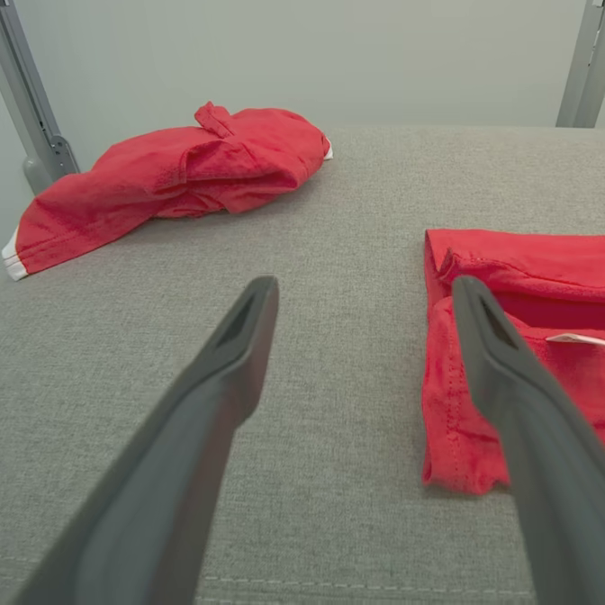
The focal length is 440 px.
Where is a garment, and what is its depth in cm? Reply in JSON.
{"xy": [187, 171], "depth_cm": 29.6}
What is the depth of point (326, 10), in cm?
72.7
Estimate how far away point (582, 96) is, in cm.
78.2
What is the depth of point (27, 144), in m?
0.764
